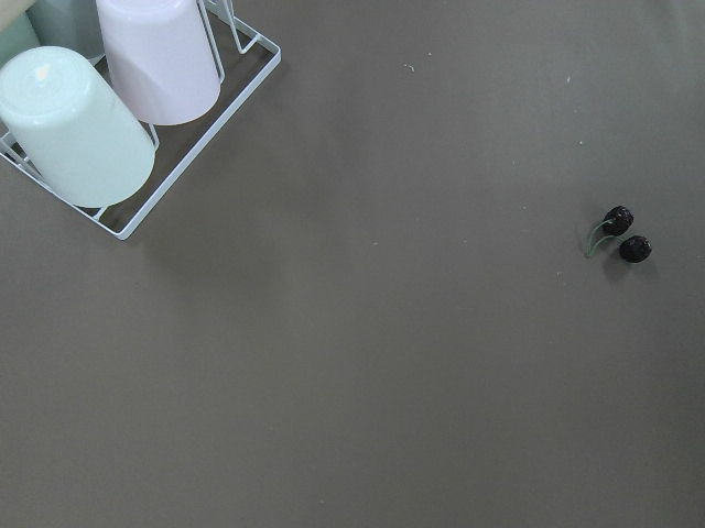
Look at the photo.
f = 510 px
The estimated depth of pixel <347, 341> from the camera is 43.3 cm.
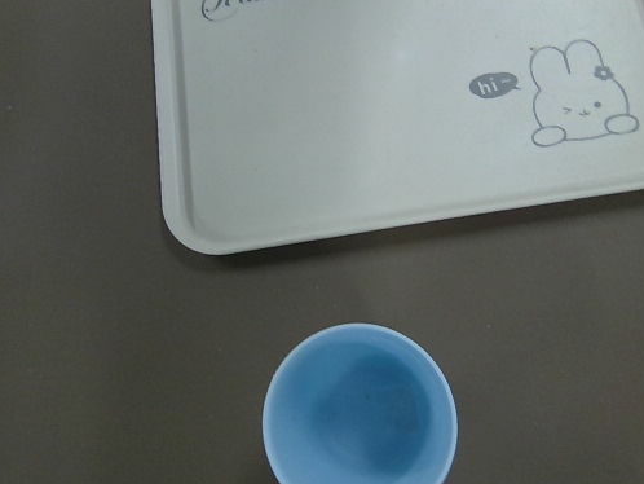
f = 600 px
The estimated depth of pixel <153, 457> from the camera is 33.0 cm.
